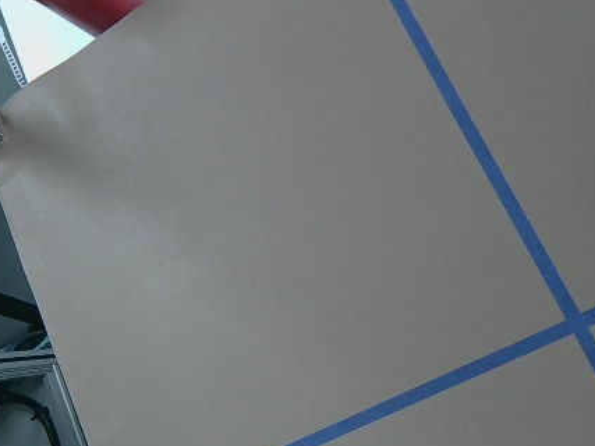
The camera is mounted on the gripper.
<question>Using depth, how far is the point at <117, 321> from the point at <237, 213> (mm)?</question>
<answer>I get 139 millimeters.</answer>
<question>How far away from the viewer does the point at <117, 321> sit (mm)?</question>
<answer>540 millimeters, roughly.</answer>
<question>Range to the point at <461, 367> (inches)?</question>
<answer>Around 17.5 inches.</answer>
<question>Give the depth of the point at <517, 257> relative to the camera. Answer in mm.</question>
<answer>Estimated at 442 millimeters.</answer>
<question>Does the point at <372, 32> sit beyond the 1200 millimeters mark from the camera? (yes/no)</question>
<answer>no</answer>
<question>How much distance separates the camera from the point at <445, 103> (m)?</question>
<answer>Estimated at 0.473 meters.</answer>
